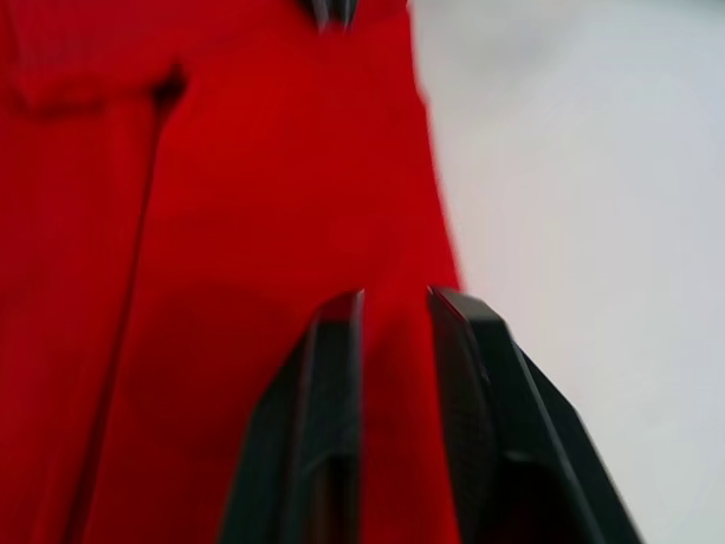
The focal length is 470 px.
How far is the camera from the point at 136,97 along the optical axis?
14.5 cm

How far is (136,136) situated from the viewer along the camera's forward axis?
0.453ft

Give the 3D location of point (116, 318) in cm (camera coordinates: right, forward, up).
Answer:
(-5.7, 10.7, -1.1)

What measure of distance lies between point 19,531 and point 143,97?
0.393 feet

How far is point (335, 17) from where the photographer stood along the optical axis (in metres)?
0.184

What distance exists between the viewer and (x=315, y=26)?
17.8 centimetres

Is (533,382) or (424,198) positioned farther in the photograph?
(424,198)

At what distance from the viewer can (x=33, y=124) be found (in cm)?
13.6

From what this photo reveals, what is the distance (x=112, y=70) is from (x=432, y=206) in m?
0.108

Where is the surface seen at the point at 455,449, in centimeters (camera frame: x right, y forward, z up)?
(1.5, 7.4, -2.9)

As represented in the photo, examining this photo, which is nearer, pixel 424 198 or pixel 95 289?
pixel 95 289

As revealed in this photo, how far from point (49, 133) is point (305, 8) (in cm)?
10.7

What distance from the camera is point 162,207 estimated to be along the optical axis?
0.126m

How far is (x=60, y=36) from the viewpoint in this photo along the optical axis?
5.65 inches

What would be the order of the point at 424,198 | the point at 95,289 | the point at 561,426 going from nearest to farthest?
1. the point at 561,426
2. the point at 95,289
3. the point at 424,198

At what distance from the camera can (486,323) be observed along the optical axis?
0.074m

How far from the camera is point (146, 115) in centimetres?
14.3

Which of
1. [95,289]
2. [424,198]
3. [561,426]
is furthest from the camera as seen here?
[424,198]

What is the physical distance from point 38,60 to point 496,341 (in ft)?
0.505

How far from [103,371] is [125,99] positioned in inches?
3.49

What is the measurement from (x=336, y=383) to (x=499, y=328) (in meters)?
0.028

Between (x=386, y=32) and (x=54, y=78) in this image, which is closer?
(x=54, y=78)

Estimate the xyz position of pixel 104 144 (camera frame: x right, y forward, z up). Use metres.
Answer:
(-0.075, 0.134, 0.037)
